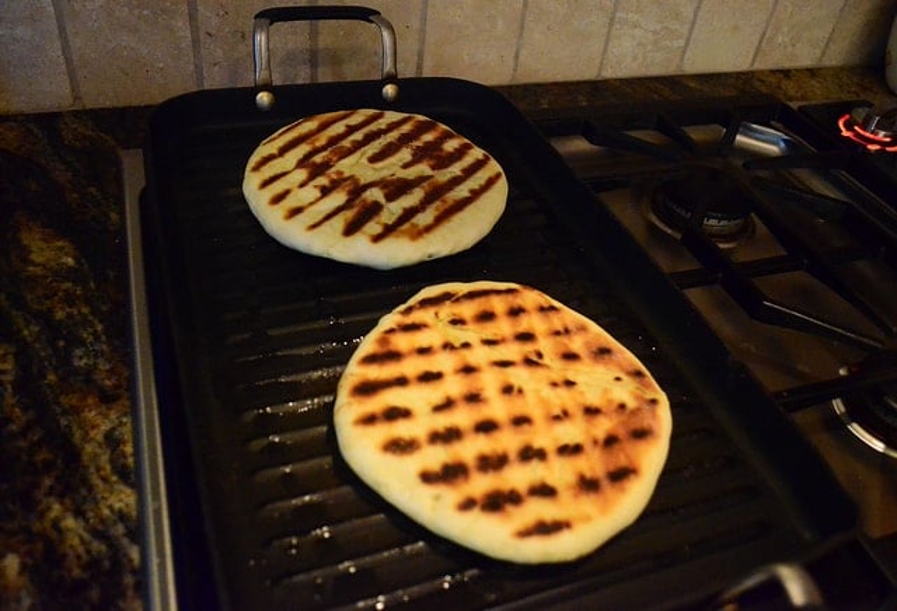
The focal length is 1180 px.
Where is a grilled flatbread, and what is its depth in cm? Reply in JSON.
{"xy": [502, 422], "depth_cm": 58.5}
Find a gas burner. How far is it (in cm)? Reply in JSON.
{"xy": [704, 203], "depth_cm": 72.8}
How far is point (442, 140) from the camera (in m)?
0.751
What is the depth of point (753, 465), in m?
0.597
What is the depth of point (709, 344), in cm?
63.1
